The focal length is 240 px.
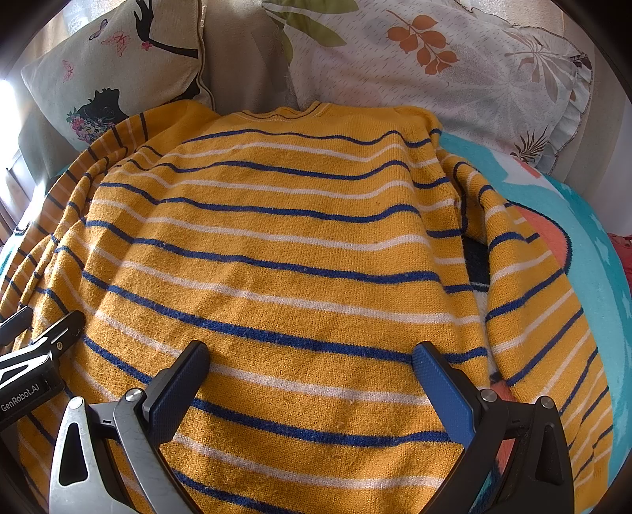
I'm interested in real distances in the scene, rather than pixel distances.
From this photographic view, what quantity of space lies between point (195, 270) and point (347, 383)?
0.105 metres

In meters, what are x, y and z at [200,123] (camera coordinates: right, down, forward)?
(-0.149, -0.197, 0.253)

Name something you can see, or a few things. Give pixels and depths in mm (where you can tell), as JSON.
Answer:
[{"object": "back cushions", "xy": [454, 67]}, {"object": "yellow striped sweater", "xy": [277, 244], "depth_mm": 144}]

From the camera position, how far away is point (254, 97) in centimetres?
29.4

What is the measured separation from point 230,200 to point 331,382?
0.137 meters

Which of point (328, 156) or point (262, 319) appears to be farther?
point (328, 156)

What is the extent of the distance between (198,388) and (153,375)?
1.24 inches

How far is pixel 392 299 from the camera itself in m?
0.122

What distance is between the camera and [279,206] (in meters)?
0.160

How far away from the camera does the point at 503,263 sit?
115 millimetres

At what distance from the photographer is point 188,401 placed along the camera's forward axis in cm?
7.9

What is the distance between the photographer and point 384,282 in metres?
0.128

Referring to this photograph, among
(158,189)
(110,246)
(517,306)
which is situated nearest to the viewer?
(517,306)

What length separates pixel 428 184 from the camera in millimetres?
155

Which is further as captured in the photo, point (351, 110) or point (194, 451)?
point (351, 110)

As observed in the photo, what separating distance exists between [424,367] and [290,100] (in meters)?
0.364

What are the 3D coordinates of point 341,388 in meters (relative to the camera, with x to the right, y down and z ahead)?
(0.012, 0.052, 0.098)

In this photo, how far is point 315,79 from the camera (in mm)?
238
